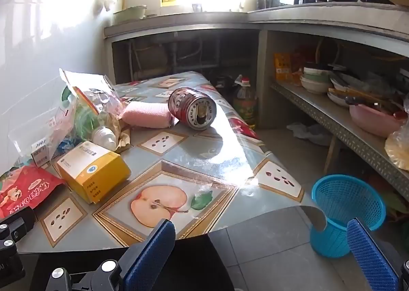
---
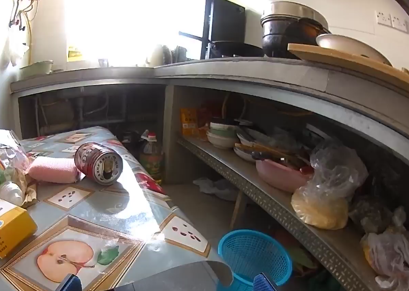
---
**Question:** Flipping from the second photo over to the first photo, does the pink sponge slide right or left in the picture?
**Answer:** right

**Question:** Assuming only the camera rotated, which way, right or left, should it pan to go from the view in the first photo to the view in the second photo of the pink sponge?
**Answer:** right

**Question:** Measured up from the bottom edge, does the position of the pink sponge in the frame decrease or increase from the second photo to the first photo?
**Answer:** increase

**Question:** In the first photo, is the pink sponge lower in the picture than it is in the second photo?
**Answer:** no

